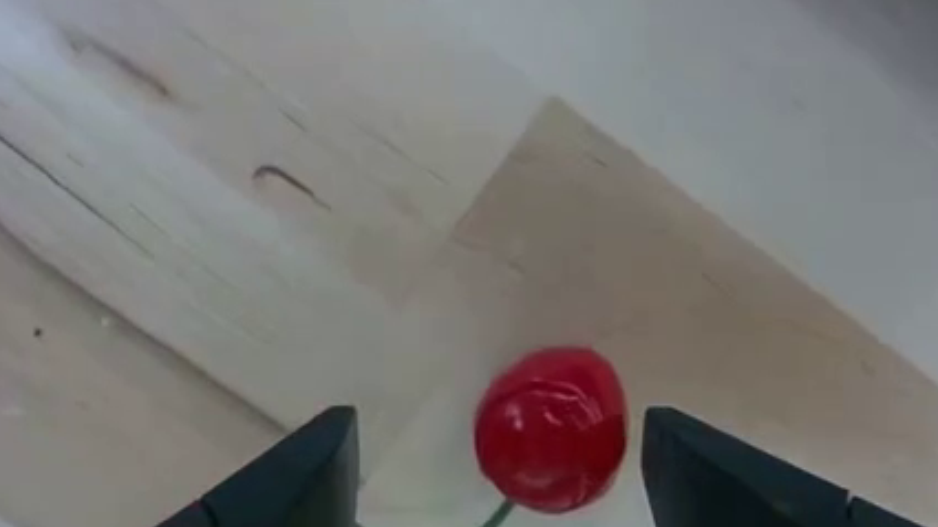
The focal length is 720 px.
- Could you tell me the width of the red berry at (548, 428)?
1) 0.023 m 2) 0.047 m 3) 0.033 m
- 1
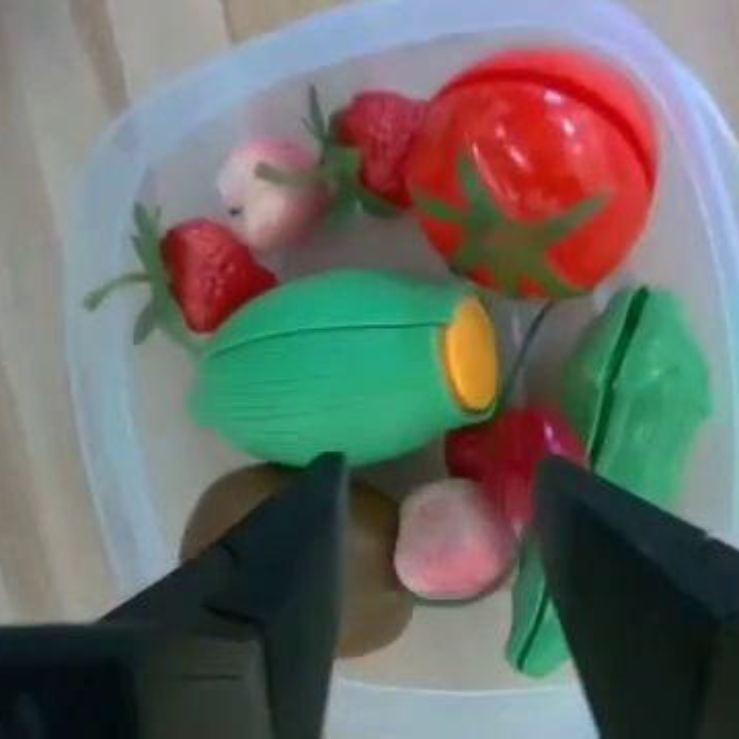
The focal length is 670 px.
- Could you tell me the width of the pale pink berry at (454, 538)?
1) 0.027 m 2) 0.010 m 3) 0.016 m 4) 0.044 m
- 1
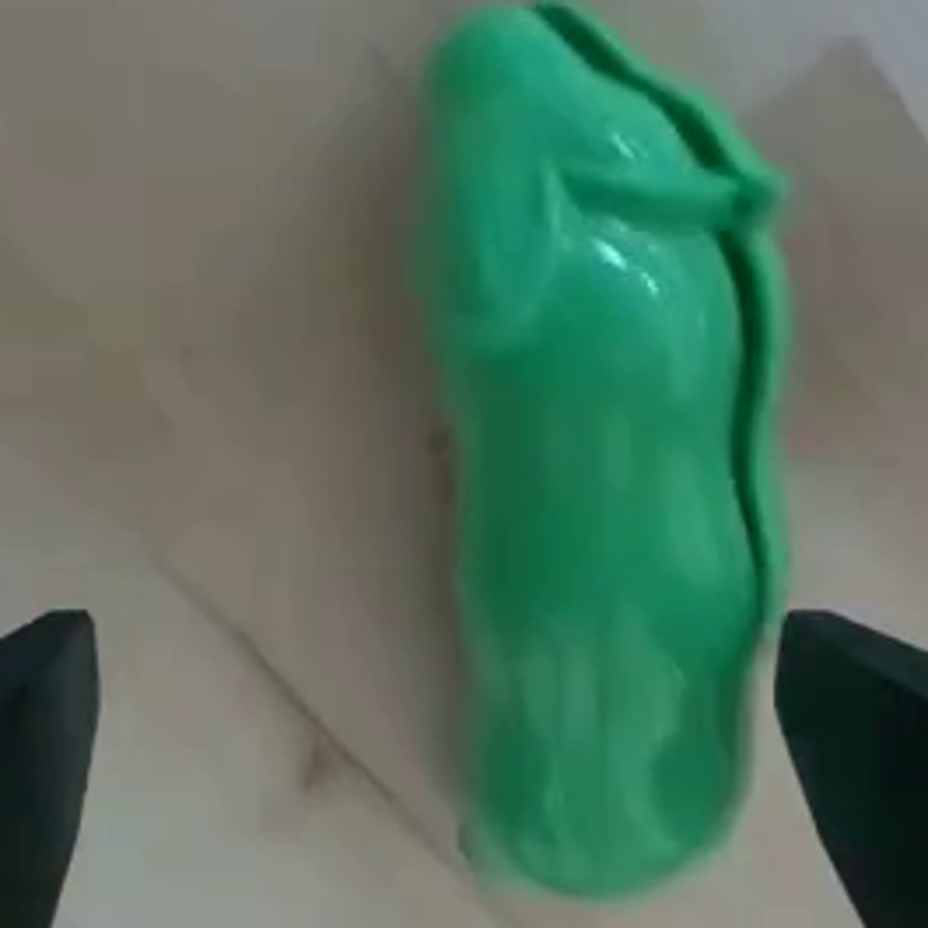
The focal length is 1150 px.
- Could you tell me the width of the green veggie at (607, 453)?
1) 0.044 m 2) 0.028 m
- 2
